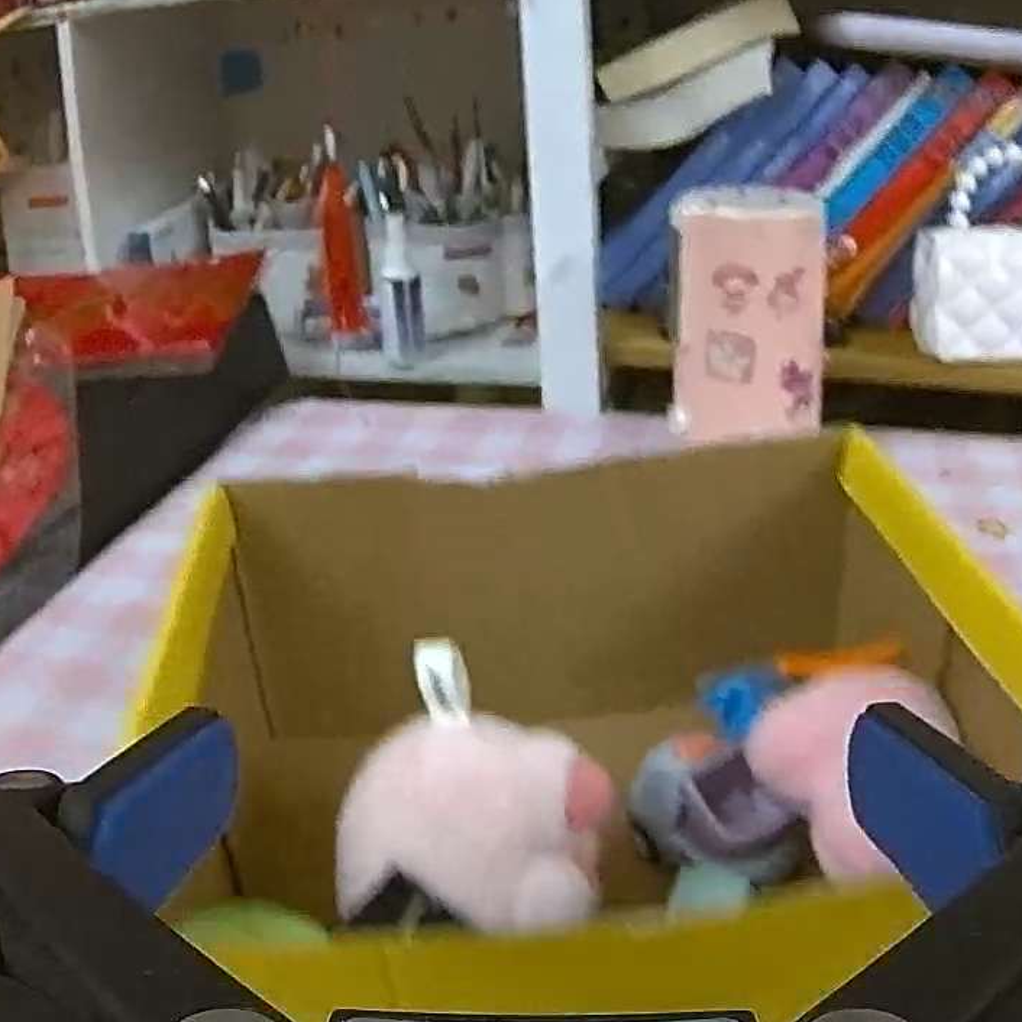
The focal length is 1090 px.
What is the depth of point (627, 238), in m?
0.740
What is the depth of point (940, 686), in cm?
31.7
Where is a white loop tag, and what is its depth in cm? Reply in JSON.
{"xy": [440, 672], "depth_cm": 28.1}
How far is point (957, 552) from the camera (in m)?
0.304
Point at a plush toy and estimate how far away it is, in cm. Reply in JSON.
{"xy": [802, 730], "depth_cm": 30.1}
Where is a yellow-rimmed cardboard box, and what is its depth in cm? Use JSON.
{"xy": [594, 594], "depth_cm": 39.8}
